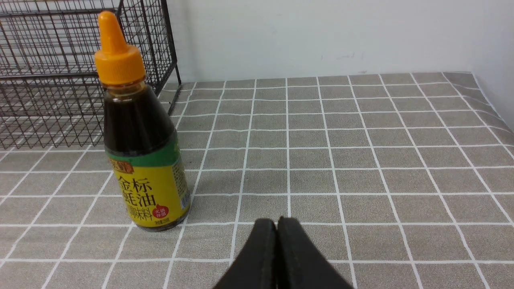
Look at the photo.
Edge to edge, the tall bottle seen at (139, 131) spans 2 inches.
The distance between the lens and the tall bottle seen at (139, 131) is 11 inches.
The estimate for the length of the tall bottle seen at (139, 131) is 7 inches.
